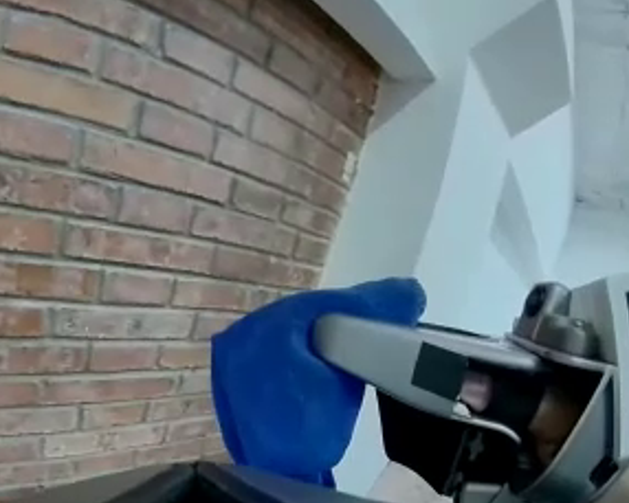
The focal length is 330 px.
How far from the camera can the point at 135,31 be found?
1.174ft

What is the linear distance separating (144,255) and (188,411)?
34.7cm

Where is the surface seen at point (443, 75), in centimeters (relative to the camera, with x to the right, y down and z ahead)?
(27.3, -35.2, 67.5)

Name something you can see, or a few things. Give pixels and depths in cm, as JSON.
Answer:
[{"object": "cloth", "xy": [298, 385], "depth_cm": 15.9}]

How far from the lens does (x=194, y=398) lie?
1.894 ft

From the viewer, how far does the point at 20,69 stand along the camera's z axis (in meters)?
0.263

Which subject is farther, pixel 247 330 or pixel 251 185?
pixel 251 185

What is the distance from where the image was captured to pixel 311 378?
16.1 cm

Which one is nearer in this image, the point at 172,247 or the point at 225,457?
the point at 172,247

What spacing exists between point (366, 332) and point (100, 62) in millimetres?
429

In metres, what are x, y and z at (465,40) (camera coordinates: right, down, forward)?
(0.324, -0.423, 0.653)

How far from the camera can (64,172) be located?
328 mm

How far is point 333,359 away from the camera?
16.4cm

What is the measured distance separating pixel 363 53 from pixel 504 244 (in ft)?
2.589

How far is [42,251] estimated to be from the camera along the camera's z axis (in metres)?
0.322

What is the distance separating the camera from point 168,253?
1.533 ft

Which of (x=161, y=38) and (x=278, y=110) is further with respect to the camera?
(x=278, y=110)

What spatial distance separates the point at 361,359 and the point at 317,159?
56.3 centimetres
